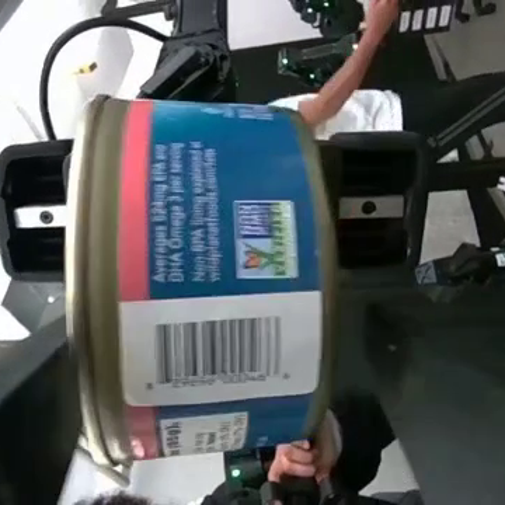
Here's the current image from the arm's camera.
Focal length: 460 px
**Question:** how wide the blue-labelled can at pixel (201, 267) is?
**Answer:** 2.2 inches.

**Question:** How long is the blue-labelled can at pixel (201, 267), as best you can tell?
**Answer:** 3.1 inches.

